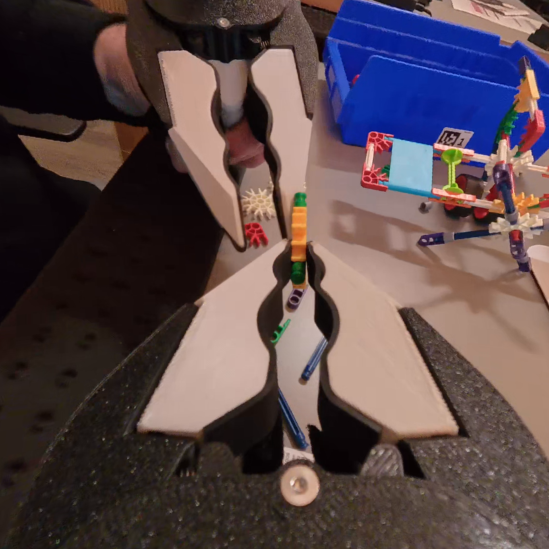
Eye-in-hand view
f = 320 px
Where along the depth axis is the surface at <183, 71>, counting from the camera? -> 163 mm
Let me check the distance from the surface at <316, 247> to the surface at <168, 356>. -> 68 mm
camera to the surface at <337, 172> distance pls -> 364 mm
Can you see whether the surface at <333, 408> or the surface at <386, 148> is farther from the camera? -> The surface at <386, 148>
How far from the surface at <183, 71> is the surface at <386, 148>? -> 201 mm
